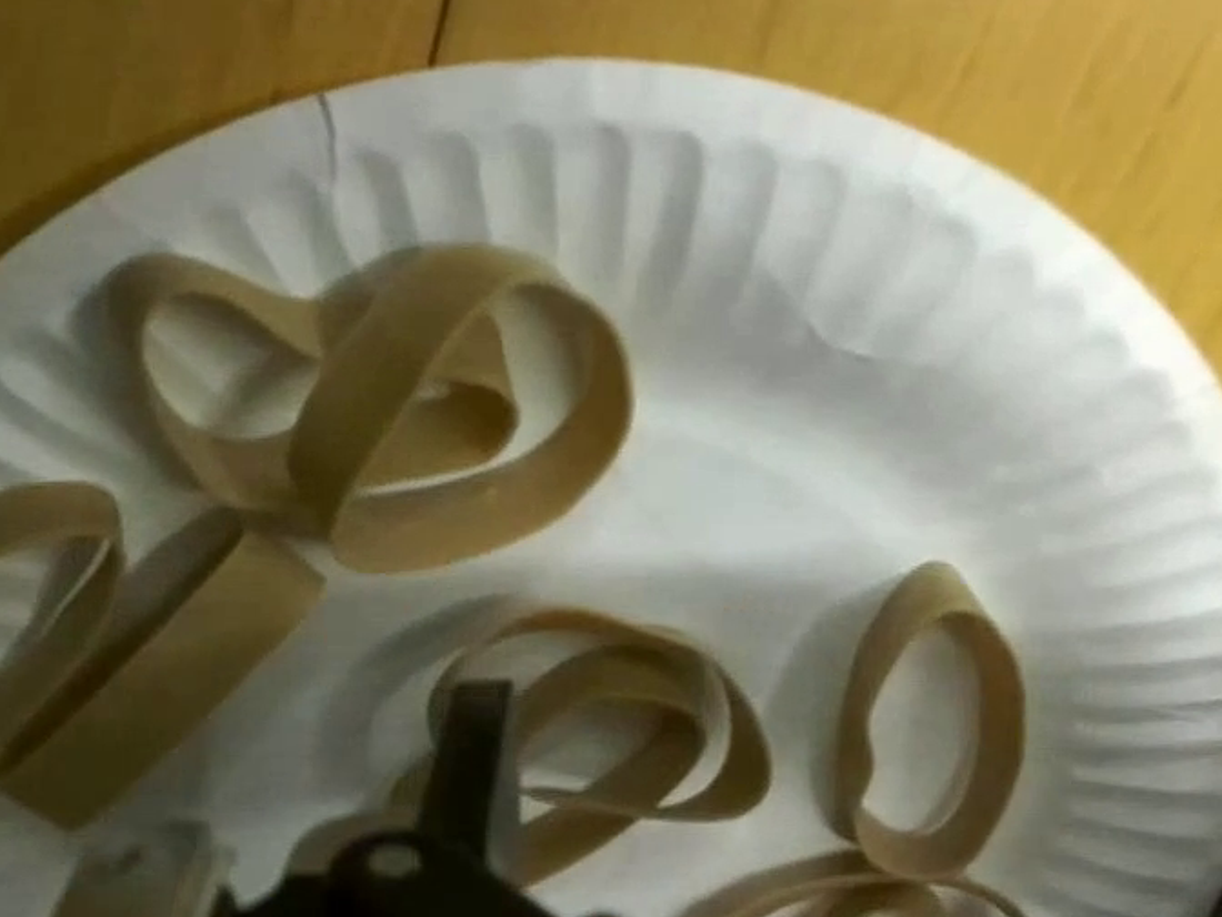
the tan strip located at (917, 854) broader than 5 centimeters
No.
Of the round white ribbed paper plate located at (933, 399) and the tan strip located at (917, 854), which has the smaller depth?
round white ribbed paper plate
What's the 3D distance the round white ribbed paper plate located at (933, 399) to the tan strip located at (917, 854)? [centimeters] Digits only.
8.2
